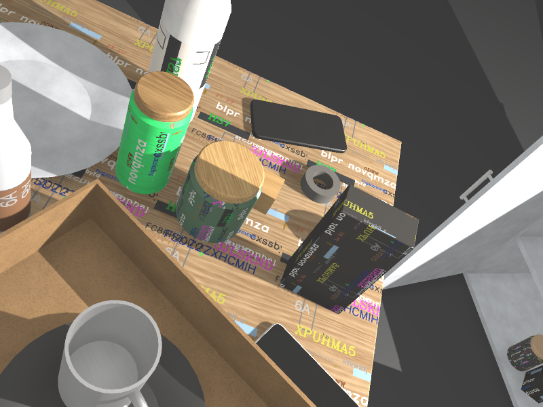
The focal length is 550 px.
Prompt: In this picture, how far from the camera is the phone near [297, 126]? Tell me briefly.
Response: About 847 millimetres from the camera.

Prompt: Which is further into the scene, the point at [401, 140] or the box near [349, 249]? Answer in a sentence.
Response: The point at [401, 140] is further away.

Prompt: Please report the distance between the lens and the jar near [153, 131]. Tell me briefly.
Response: About 594 millimetres from the camera.

